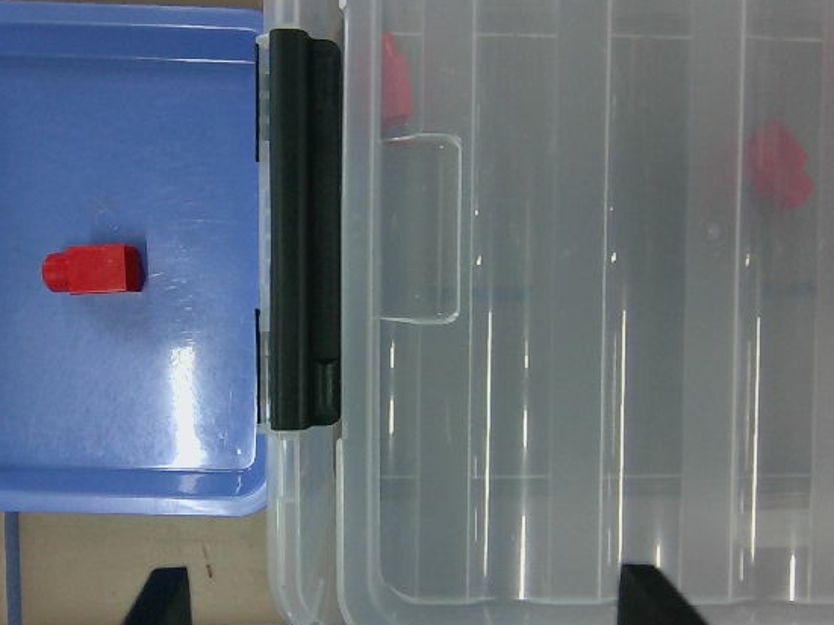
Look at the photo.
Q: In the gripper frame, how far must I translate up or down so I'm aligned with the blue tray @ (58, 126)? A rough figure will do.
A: Move the gripper 16cm up.
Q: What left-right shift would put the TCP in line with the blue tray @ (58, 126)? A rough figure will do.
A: Approximately 22cm to the left.
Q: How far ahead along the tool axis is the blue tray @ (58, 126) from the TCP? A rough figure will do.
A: About 34cm along the axis.
